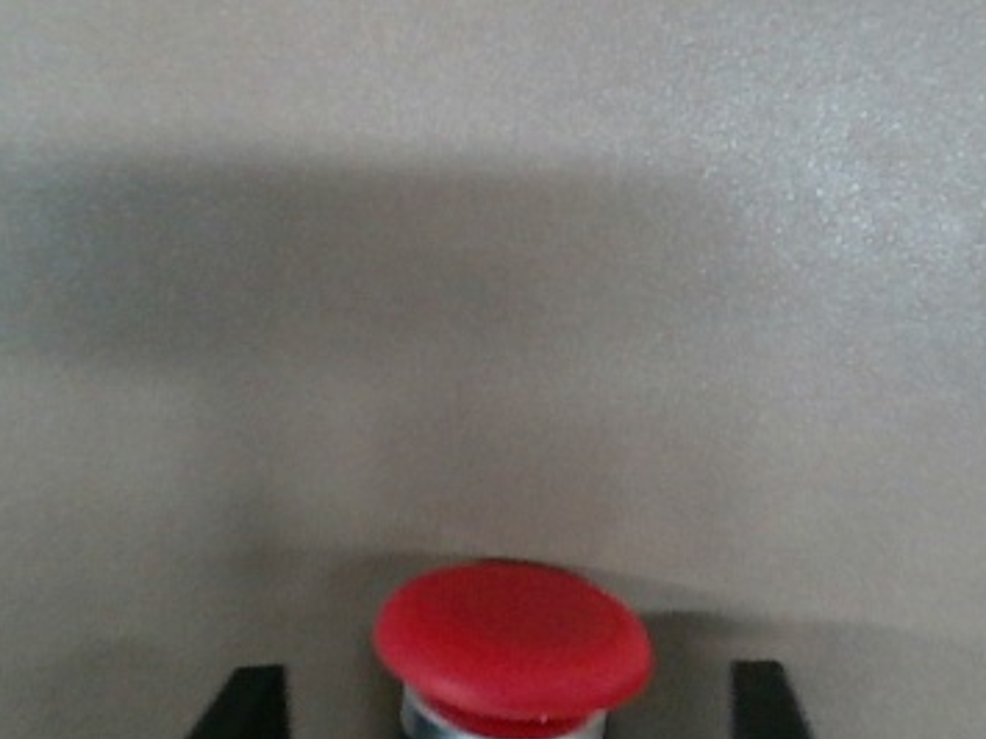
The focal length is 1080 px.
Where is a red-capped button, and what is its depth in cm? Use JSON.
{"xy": [520, 651], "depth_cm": 14.5}
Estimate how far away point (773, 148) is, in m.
0.160
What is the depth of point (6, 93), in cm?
15.9
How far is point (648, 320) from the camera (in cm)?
16.3
